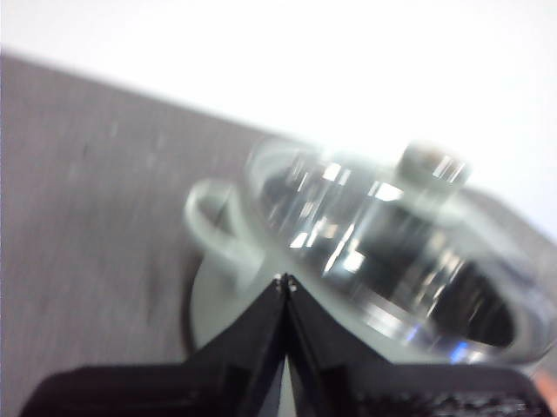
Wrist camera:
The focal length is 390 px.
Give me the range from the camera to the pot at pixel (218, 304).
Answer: About 10.1 inches.
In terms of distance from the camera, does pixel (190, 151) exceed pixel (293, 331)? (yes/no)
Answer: Yes.
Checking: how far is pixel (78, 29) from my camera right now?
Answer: About 25.7 inches.
